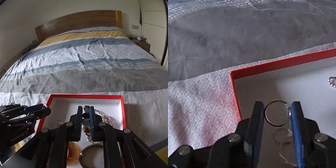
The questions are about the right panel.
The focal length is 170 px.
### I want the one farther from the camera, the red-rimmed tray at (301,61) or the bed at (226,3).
the bed

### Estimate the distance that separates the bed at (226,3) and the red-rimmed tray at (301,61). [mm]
212 millimetres

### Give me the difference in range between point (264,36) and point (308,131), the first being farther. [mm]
167 millimetres

